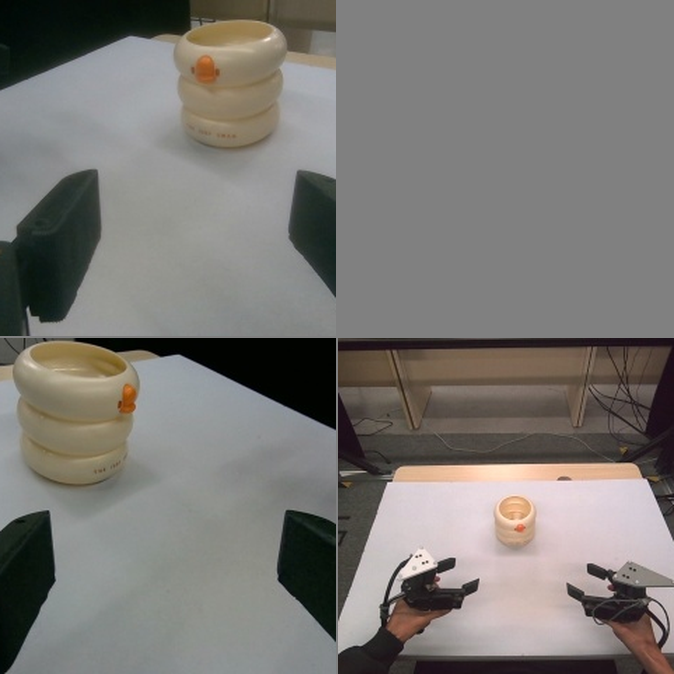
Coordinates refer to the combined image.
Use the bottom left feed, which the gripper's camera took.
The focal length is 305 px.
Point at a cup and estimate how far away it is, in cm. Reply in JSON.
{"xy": [76, 410], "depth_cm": 22.6}
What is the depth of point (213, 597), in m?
0.233
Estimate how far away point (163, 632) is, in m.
0.206
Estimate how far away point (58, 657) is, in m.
0.183
